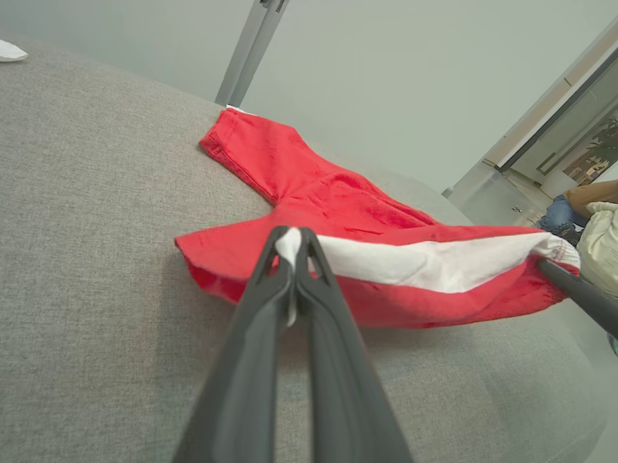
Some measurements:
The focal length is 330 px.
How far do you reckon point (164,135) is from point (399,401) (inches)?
It comes to 11.0 inches.
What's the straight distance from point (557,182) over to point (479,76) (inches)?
148.9 inches or so.
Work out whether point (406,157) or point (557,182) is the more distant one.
Point (557,182) is farther.
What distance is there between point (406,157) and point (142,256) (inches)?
About 40.0 inches, straight-line.
